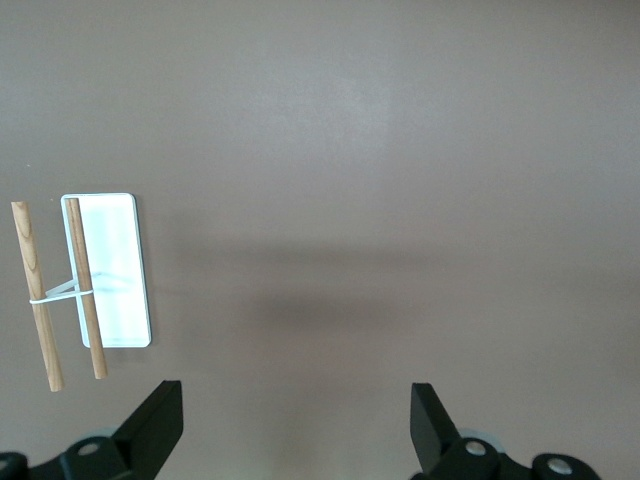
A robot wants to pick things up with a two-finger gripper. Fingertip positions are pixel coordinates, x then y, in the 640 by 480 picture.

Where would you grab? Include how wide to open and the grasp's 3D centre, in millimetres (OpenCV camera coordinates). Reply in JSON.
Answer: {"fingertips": [[70, 276], [74, 310]], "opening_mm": 46, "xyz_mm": [-316, 63, 485]}

